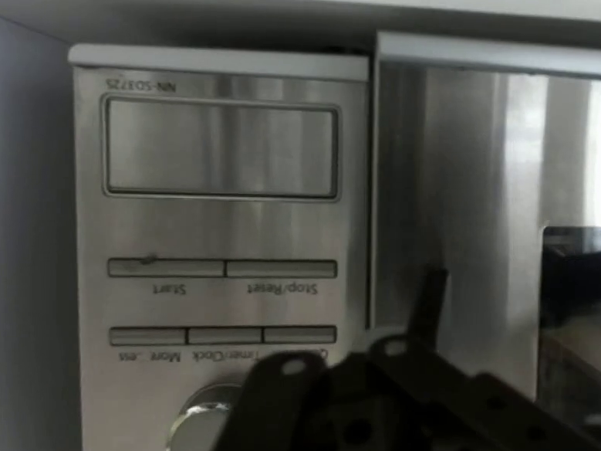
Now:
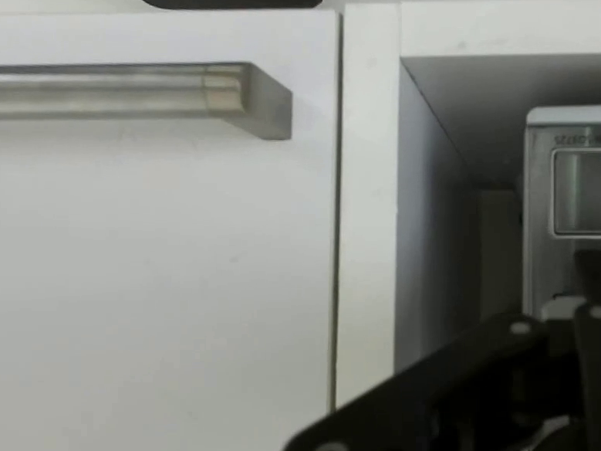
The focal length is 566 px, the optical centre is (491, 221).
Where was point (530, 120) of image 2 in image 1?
[72, 58]
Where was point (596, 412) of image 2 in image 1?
on the gripper
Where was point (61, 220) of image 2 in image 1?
out of view
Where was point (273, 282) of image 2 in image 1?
out of view
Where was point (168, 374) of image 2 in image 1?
out of view
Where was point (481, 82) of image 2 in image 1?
[41, 3]
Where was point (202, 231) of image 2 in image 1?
out of view
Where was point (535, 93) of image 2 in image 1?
[131, 20]
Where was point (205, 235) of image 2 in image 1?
out of view
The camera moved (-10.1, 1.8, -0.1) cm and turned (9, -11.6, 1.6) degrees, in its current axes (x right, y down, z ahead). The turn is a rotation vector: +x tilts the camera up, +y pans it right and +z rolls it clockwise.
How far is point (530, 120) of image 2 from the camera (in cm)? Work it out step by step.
Match in image 1: (72, 58)
Lens distortion: small
Without the rotation = (72, 58) rotated by (-9, 11.6, -1.6) degrees = (234, 172)
Shift in x = 234 - 530 = -296 px
Pixels from centre = 234 - 491 = -257 px
Depth = (focal length * move right - pixels from centre * move ahead) / shift = (566 * (-10.1) - (-257) * (-0.1)) / (-296) = (-5716.6 - 25.7) / (-296) = -5742.3 / (-296) = 19.4 cm
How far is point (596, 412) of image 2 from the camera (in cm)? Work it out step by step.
Match in image 1: it moves with the camera, so can't triangulate
Depth by eye: about 8.8 cm
